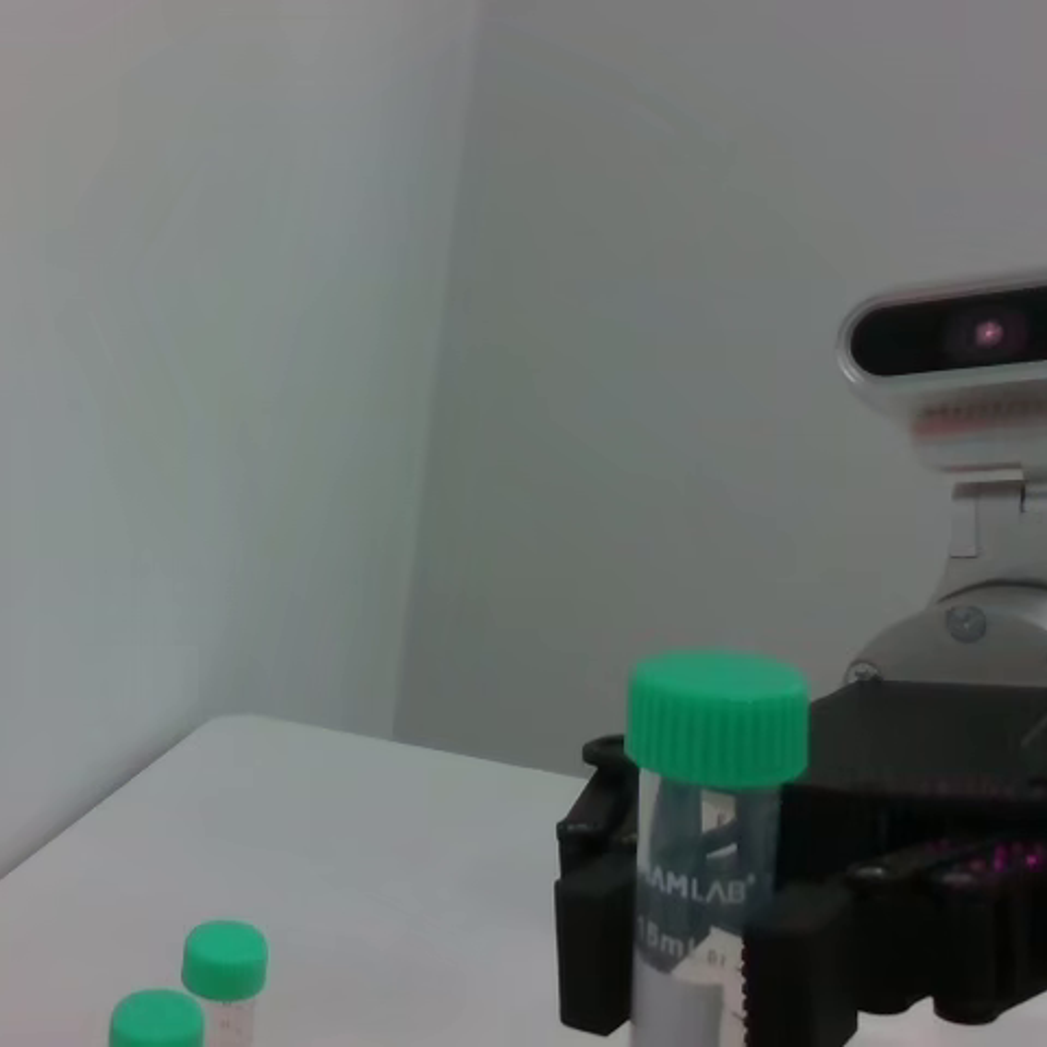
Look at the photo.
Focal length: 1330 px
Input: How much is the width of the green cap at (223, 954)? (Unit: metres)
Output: Approx. 0.021m.
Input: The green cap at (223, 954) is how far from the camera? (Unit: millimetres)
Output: Approx. 339mm.
